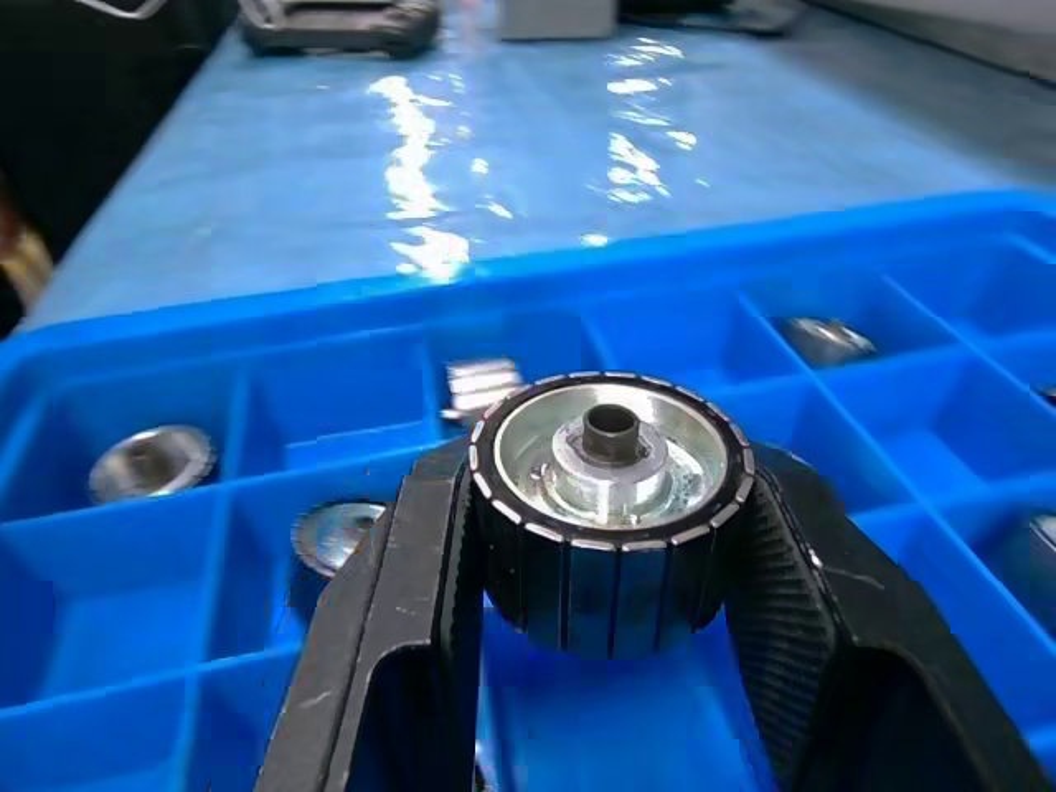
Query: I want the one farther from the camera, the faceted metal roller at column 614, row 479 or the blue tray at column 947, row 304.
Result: the blue tray
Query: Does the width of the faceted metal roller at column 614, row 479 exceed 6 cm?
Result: no
